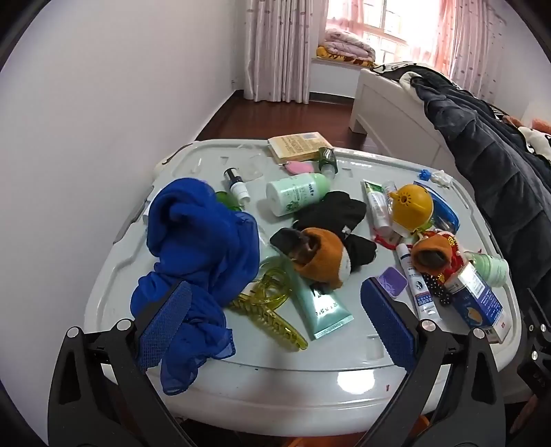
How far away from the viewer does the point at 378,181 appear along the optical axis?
346 mm

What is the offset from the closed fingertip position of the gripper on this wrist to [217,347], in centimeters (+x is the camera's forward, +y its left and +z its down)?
(-0.9, 4.0, 4.9)

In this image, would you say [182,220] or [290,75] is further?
[290,75]

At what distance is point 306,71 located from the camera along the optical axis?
1447 mm

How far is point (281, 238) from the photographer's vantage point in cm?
19.7

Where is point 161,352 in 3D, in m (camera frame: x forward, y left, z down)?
(0.067, 0.048, 0.054)

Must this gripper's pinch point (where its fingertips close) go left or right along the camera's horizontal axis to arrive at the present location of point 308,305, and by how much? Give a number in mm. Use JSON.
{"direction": "right", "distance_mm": 29}

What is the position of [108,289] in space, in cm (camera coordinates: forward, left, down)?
(18.7, 20.4, 7.9)

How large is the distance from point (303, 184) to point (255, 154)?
155mm

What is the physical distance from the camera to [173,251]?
145mm

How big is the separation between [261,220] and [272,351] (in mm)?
165

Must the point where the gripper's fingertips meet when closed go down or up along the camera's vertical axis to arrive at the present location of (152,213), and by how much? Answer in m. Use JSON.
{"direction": "up", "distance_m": 0.043}

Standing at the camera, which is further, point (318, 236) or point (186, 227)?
point (318, 236)

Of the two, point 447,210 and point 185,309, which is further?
point 447,210

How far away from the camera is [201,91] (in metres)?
0.942

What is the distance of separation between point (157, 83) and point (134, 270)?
692 millimetres

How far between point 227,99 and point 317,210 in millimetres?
1628

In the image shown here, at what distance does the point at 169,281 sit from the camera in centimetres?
14.1

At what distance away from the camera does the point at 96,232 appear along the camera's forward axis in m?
0.388

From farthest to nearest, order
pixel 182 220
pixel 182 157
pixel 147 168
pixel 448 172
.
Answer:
pixel 147 168 → pixel 448 172 → pixel 182 157 → pixel 182 220

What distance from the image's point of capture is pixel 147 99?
0.519 meters

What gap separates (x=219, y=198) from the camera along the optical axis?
0.271m

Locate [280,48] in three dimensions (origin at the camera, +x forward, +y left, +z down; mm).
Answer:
(1277, -23, -1418)

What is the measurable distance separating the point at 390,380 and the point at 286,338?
117 mm

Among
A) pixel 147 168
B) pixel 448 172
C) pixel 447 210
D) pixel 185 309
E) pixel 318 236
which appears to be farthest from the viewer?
pixel 147 168

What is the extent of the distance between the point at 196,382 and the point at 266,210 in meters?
0.228

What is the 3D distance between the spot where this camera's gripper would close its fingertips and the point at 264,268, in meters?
0.065
